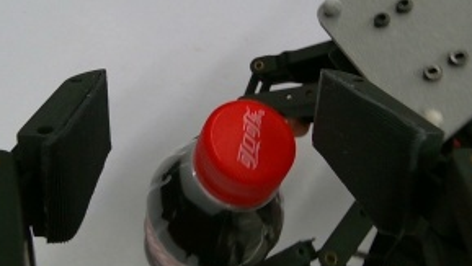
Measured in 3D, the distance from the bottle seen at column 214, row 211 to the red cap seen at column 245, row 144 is 3.3cm.
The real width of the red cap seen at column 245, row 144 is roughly 3.1cm.
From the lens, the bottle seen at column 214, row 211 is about 13.5cm away.
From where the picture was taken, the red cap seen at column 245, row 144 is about 12.0cm away.
